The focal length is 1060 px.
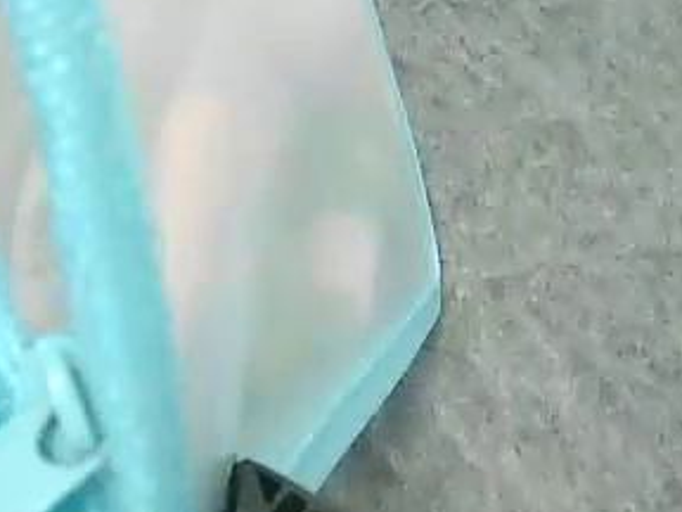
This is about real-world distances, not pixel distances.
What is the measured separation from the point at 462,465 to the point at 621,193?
0.102 meters

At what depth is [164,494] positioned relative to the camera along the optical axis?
9.1 cm

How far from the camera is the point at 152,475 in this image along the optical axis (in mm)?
89

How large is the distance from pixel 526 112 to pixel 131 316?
0.246 metres

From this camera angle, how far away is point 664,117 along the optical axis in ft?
1.104

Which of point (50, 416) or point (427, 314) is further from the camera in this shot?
point (427, 314)

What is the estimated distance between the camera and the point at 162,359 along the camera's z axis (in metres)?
0.091

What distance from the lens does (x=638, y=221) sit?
0.317 metres

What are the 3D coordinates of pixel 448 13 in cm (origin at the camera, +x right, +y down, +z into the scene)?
(3.1, -7.1, 32.2)

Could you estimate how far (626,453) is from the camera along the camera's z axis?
0.284m

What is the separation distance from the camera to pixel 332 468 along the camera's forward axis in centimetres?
25.1

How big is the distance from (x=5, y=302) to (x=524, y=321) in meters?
0.216

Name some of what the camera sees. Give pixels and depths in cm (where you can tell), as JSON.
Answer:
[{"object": "slider", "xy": [60, 404], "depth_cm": 8.7}, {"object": "pouch", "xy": [192, 62]}]

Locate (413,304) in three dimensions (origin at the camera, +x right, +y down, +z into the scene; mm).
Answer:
(18, 12, 265)

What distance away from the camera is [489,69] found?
12.56 inches

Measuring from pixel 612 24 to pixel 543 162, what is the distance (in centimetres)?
6.0

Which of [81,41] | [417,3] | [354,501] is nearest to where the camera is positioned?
[81,41]

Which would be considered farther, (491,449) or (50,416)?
(491,449)
